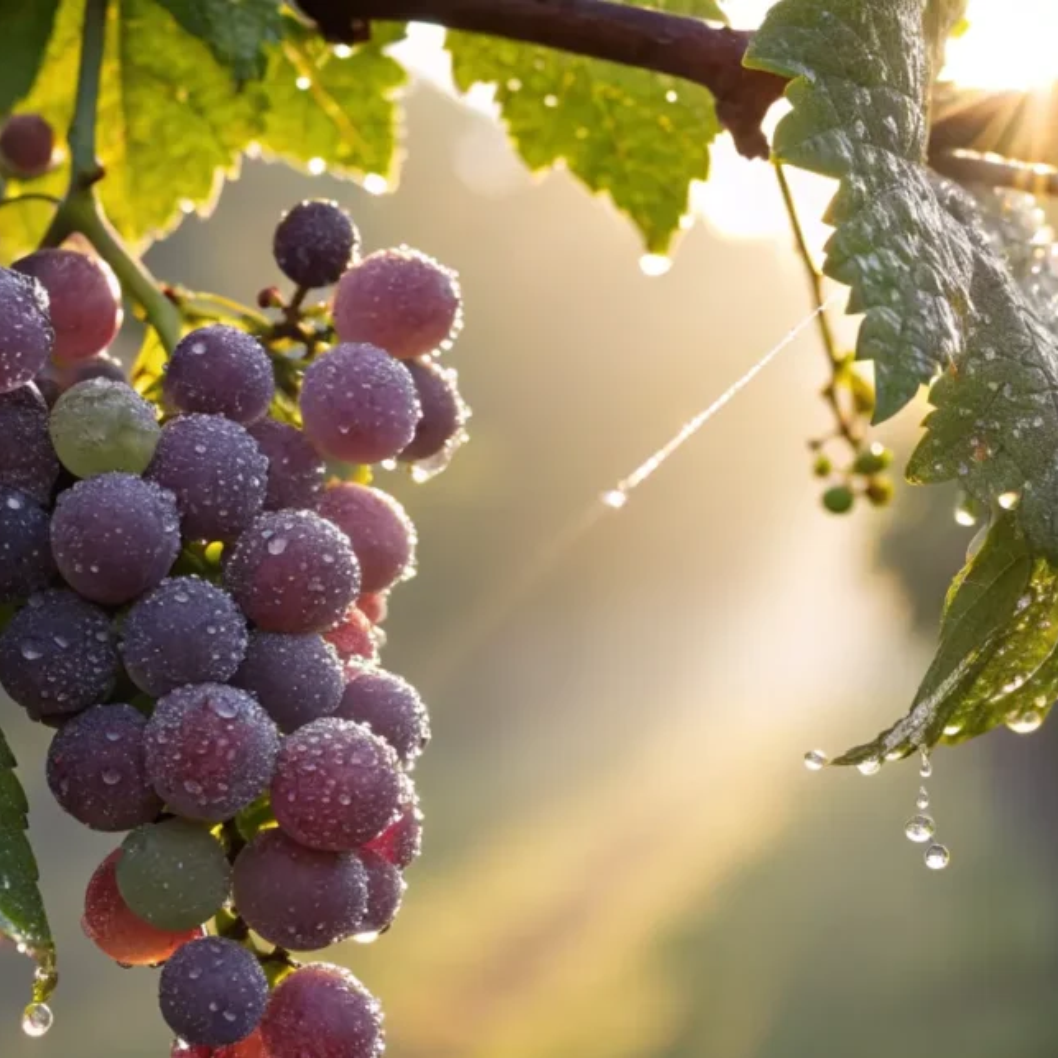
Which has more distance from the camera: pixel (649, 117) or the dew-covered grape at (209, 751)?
Pixel (649, 117)
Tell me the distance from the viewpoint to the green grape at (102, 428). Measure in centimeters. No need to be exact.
31 cm
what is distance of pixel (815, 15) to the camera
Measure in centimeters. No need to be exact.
31 cm
